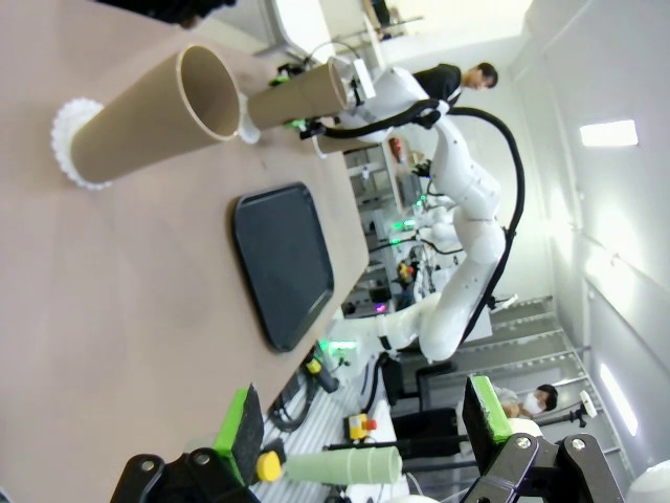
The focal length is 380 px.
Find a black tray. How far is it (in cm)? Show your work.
Position in the image: (283, 250)
Opposite edges: (266, 192), (305, 333)
Size in the image = sqrt((305 - 266)^2 + (333 - 192)^2) = 146 px
True size: about 26.4 cm
Depth = focal length * true size / size in the image = 380 * 26.4 / 146 = 68.7 cm
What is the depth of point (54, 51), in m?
0.271
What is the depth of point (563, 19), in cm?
261.1
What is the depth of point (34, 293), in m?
0.243
